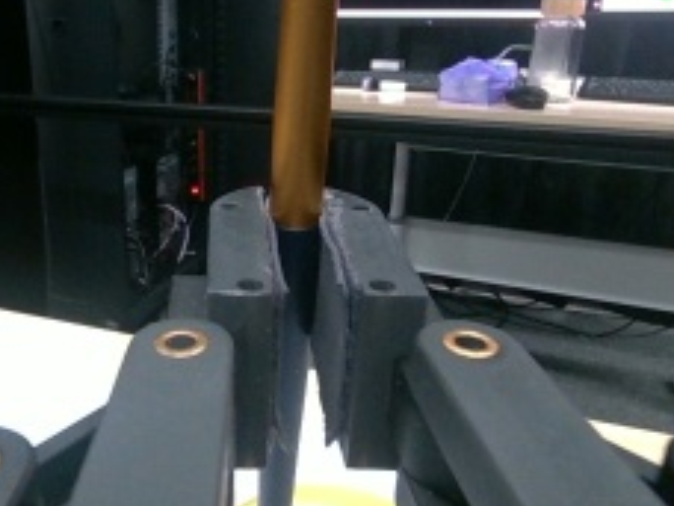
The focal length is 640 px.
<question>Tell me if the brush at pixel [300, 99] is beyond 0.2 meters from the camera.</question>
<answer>no</answer>
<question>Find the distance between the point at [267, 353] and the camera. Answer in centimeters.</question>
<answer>Its depth is about 8.1 centimeters.</answer>
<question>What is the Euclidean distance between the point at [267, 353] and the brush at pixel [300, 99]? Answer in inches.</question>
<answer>1.5 inches or so.</answer>
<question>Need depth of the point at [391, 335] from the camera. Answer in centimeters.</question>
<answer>The point at [391, 335] sits about 8.2 centimeters away.</answer>
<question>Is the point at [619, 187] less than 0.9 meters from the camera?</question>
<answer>no</answer>
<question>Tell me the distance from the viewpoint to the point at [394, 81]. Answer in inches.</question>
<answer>Around 53.5 inches.</answer>
